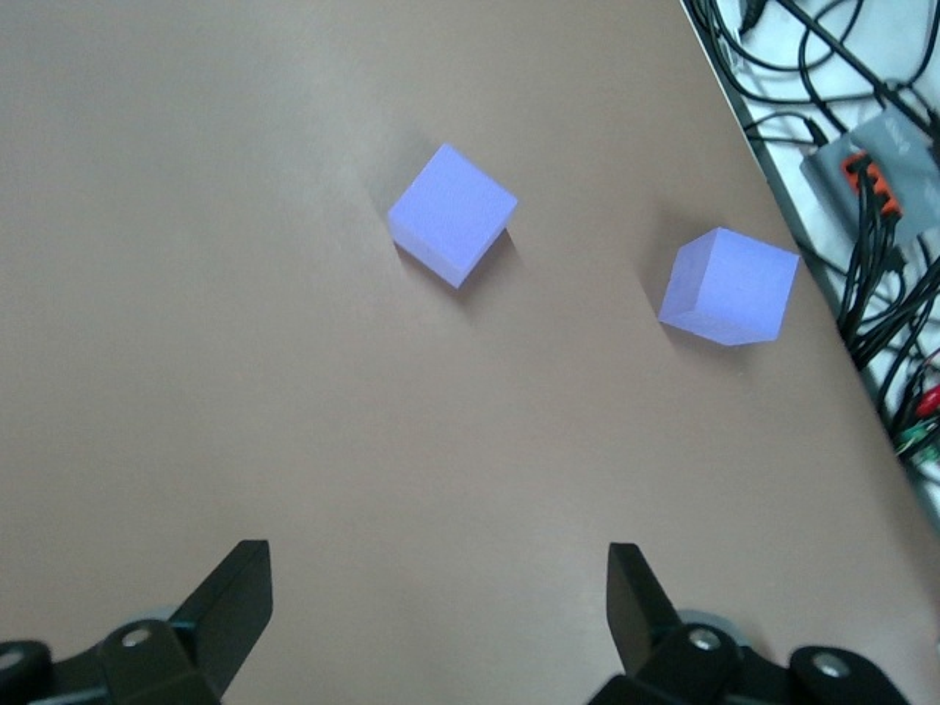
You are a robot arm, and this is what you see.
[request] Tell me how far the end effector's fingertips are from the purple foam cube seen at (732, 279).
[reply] 0.300 m
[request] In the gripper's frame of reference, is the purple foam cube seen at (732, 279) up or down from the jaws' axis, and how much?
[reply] up by 0.096 m
